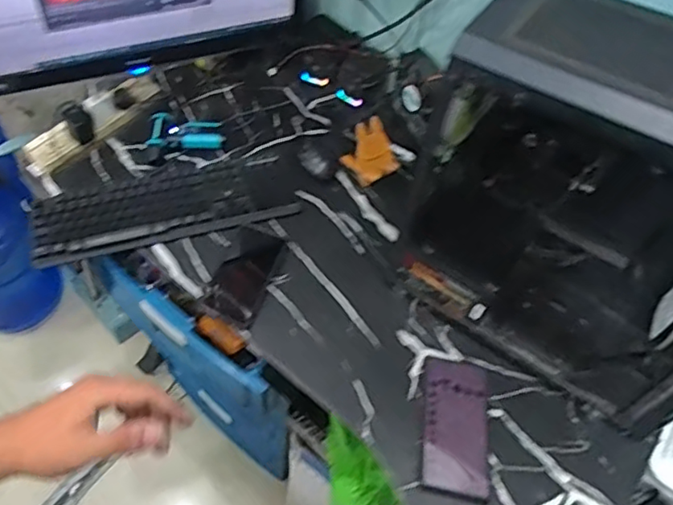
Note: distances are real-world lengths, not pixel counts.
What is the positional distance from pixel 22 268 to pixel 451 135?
1.24m

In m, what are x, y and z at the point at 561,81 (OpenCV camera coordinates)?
(0.200, -0.156, 0.552)

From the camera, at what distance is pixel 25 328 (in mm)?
1642

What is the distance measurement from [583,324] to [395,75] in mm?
505

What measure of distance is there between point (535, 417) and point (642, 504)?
0.18 meters

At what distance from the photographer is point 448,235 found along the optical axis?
36.44 inches

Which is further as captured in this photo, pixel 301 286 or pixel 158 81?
pixel 158 81

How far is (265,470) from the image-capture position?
150.9cm

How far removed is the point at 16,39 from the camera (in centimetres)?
78.7

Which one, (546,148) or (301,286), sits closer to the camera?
(546,148)

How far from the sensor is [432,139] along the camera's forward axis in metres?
0.69

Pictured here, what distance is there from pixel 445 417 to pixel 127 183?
0.59 m

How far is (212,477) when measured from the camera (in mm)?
1512

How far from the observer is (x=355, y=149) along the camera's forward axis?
1.00m

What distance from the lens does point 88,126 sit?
0.98 meters

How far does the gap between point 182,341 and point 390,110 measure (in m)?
0.57

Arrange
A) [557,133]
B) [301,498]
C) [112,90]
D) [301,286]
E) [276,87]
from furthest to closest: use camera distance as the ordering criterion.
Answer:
[301,498]
[276,87]
[112,90]
[301,286]
[557,133]

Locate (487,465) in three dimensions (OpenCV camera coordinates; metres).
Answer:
(0.175, 0.252, 0.780)

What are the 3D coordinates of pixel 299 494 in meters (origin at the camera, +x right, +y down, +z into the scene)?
(-0.094, 0.551, 1.440)

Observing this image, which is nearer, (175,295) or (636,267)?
(636,267)

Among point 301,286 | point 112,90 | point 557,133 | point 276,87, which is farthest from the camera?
point 276,87

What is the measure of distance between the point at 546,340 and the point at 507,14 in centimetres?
47.1

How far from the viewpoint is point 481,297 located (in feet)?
2.70
